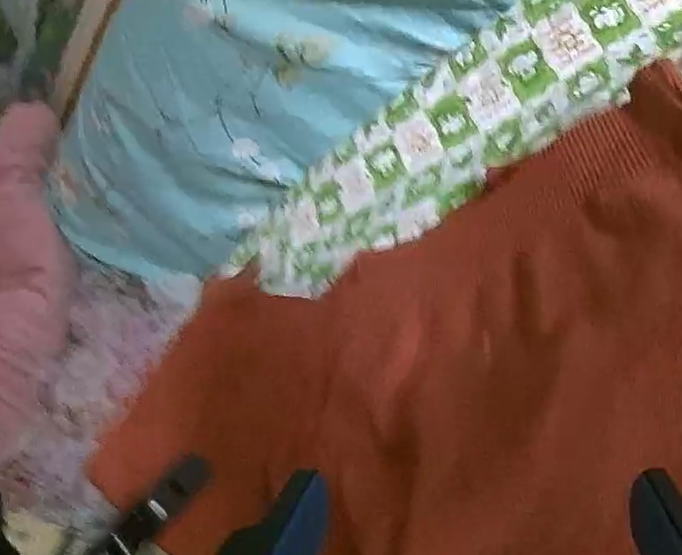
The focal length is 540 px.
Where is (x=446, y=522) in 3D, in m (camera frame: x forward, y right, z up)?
(0.223, 0.044, -0.111)

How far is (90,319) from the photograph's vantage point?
2.763ft

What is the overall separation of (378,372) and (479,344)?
0.087 meters

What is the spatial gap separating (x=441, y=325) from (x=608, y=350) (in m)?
0.134

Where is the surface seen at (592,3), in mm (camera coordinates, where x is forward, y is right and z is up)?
(328, 168, 208)

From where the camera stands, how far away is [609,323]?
0.678 ft

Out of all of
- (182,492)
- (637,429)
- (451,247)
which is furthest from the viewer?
(451,247)

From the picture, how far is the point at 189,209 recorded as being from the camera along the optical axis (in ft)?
2.325

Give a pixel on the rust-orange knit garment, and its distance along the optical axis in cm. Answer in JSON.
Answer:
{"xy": [527, 391], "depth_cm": 23.1}

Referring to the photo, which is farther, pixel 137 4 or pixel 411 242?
pixel 137 4

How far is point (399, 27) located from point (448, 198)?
0.179 meters

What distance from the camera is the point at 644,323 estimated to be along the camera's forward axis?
188 millimetres

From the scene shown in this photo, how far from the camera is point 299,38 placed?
488mm

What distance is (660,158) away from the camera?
8.91 inches

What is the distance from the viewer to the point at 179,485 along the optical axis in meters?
0.243

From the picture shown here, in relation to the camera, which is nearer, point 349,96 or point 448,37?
point 448,37

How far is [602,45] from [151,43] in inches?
18.16

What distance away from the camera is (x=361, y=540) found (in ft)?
0.885
